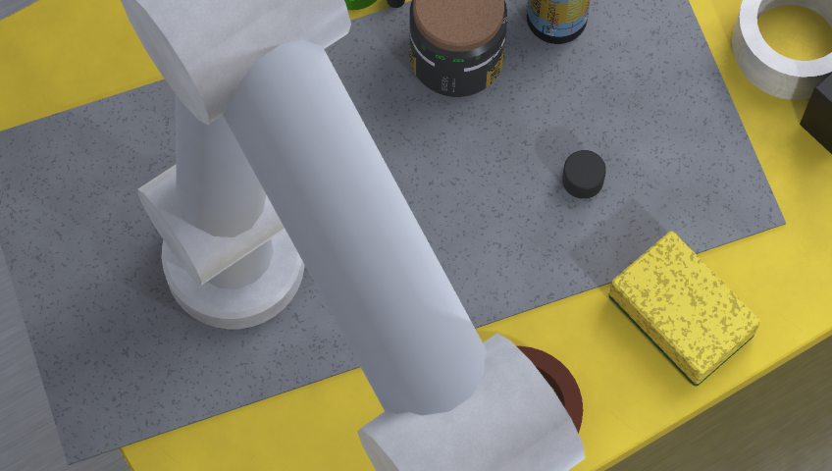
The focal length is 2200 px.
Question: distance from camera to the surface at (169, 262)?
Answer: approx. 1.80m

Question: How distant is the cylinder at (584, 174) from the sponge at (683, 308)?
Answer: approx. 0.15m

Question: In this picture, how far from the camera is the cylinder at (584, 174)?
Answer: approx. 1.84m

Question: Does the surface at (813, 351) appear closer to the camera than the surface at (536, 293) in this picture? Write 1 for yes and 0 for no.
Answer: 0

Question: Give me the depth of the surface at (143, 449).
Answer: approx. 1.78m

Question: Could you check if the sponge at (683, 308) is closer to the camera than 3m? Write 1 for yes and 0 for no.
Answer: 1

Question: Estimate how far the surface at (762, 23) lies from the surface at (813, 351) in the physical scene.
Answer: approx. 0.86m

